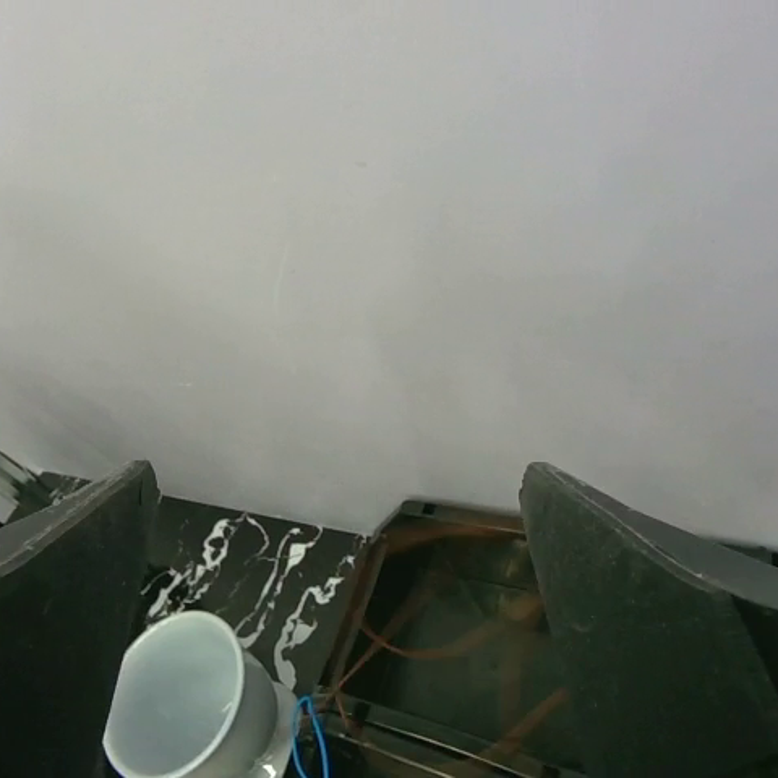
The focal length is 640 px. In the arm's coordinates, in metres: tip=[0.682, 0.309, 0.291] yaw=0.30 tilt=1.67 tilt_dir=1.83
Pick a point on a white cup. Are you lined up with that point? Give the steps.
White cup: pixel (193, 713)
Where the gripper would land if lowered vertically: (507, 739)
Gap right in the picture ≈ -0.160 m
Gap up in the picture ≈ 0.030 m
Picture right, in the arm's axes = (cos(yaw), sin(yaw)) = (cos(0.30), sin(0.30)) = (0.955, 0.296)
Picture up, in the arm's axes = (-sin(yaw), cos(yaw)) = (-0.296, 0.955)
Move = gap right * picture right + gap up * picture up = -0.160 * (0.955, 0.296) + 0.030 * (-0.296, 0.955) = (-0.162, -0.019) m
Target = tip + move = (0.682, 0.309) + (-0.162, -0.019) = (0.520, 0.290) m
Distance to move = sqrt((-0.162)^2 + (-0.019)^2) = 0.163 m
Lined up (within 0.02 m)? 0.163 >= 0.02, so no
